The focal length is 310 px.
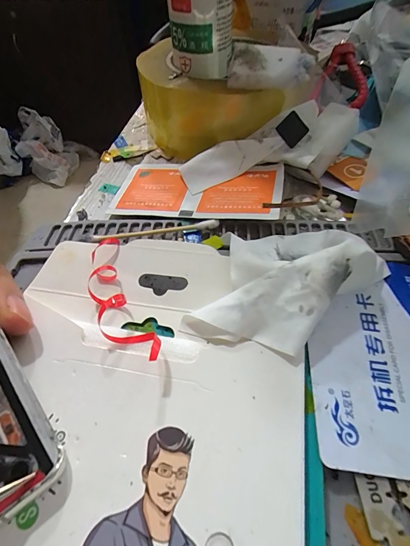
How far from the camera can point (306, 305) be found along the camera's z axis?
111 mm

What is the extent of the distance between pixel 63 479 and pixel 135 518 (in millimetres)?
25

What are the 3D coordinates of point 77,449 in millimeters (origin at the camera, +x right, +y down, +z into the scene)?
(-40, 55, 95)

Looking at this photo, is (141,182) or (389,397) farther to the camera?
(141,182)

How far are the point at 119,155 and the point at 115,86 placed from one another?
1.210 metres

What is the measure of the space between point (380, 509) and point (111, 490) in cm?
7.9

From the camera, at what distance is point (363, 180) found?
0.592 feet

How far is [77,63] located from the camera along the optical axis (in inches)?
47.11

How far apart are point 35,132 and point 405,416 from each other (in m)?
1.631

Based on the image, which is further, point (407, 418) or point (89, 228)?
point (89, 228)

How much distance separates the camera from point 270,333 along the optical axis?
0.113 meters

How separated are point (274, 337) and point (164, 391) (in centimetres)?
4.4

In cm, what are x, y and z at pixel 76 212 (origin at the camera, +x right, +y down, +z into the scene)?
(-7.8, -3.7, 18.5)

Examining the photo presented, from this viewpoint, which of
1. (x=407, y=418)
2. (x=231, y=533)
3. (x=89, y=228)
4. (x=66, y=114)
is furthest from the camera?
(x=66, y=114)

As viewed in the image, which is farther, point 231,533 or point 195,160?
point 195,160

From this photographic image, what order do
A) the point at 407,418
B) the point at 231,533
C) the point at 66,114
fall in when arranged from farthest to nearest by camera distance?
the point at 66,114
the point at 407,418
the point at 231,533

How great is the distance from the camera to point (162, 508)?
85mm

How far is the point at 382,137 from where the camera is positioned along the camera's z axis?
0.196m

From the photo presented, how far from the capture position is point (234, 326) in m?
0.112

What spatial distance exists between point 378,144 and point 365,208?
6.1 centimetres

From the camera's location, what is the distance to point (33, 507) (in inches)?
3.41

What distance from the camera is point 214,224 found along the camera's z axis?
0.159 metres

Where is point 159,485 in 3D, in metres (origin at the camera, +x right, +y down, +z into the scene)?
(-0.013, 0.061, 0.088)
